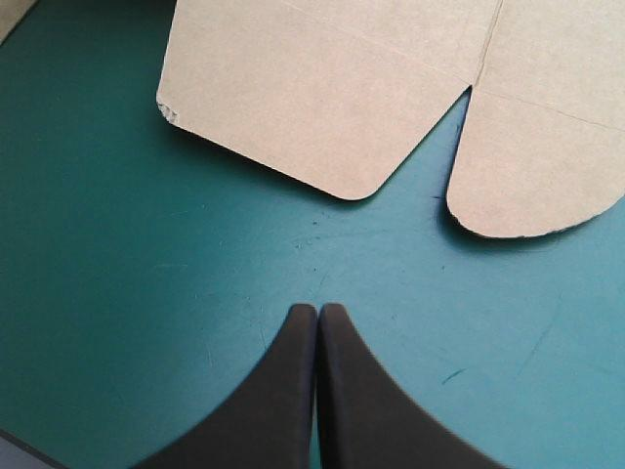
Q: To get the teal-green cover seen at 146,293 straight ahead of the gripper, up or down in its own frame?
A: down
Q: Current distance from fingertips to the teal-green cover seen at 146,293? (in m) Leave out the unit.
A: 0.136
